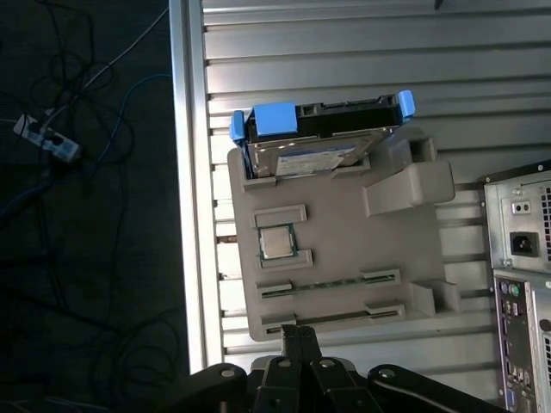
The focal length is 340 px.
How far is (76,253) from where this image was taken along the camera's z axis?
114.0cm

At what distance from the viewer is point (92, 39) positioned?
118.5cm

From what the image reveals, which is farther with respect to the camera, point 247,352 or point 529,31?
point 529,31

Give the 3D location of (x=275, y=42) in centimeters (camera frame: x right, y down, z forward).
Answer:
(-0.1, -18.9, 37.9)

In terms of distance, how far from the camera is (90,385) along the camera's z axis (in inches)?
44.39

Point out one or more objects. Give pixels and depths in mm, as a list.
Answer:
- disk [320, 138]: 222 mm
- grey fixture tray [344, 233]: 363 mm
- processor chip [277, 243]: 351 mm
- ribbed metal table [344, 52]: 381 mm

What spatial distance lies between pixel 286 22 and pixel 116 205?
97.2 cm

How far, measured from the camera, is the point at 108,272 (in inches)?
44.95

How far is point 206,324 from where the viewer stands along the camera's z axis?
1.190 feet

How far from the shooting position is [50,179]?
3.703 ft

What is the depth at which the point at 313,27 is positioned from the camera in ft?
1.25

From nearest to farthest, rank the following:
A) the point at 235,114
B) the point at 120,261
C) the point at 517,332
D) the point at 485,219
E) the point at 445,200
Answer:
the point at 235,114, the point at 445,200, the point at 517,332, the point at 485,219, the point at 120,261

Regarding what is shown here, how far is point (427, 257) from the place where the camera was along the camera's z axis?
365mm

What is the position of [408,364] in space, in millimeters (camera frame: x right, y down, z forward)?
(144, 166, 365)

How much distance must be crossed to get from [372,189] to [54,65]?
1.29 meters

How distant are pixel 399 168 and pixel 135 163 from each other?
1.03m

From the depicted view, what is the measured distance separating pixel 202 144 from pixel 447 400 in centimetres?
33.0

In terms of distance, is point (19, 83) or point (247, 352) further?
point (19, 83)
